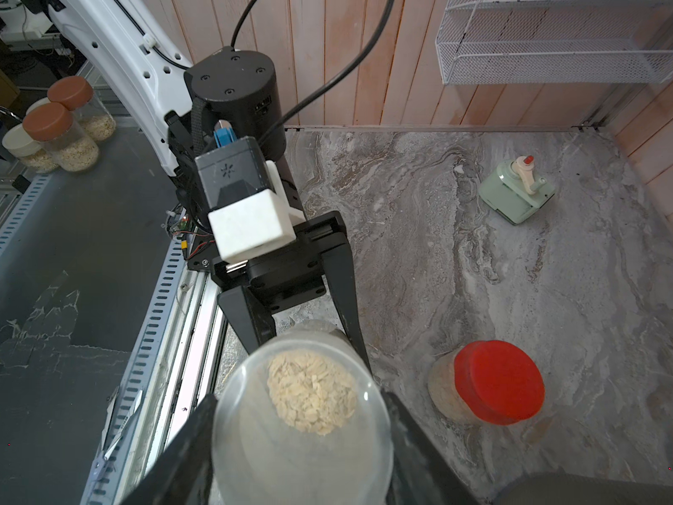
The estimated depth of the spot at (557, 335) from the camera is 443 millimetres.
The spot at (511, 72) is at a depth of 479 millimetres.
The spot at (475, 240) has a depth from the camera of 509 millimetres.
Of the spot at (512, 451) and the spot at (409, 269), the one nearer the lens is the spot at (512, 451).
